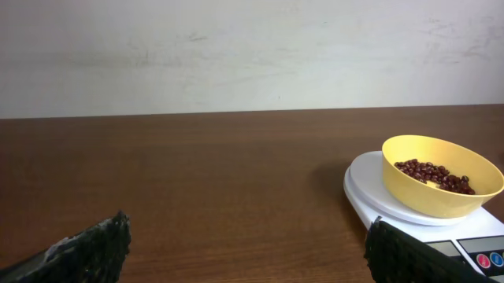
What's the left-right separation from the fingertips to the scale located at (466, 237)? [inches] right 9.2 inches
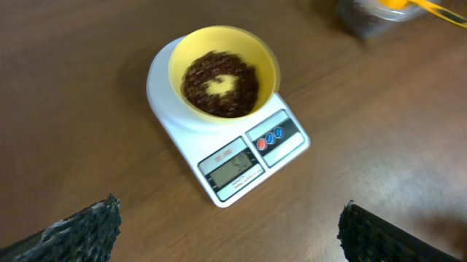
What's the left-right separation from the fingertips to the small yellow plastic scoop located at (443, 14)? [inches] right 11.9 inches
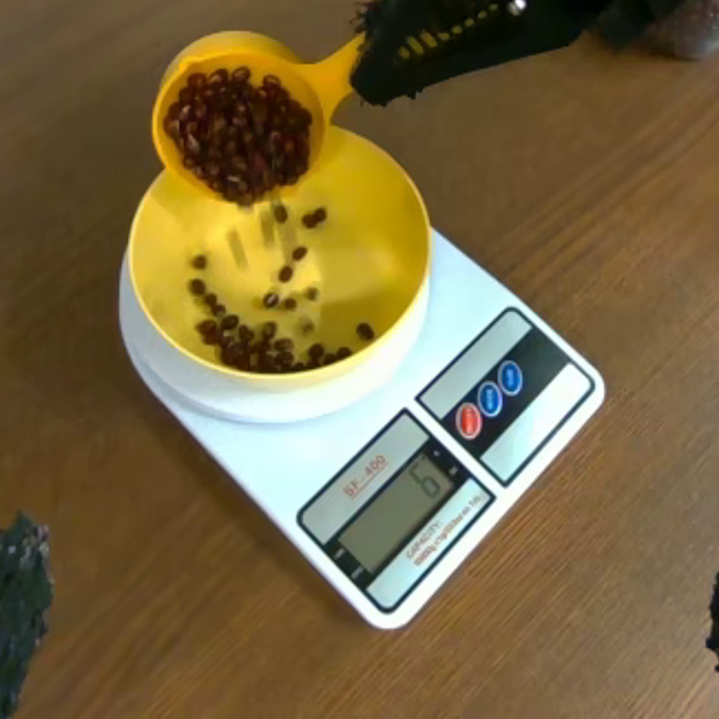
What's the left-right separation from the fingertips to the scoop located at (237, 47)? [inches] left 2.1 inches
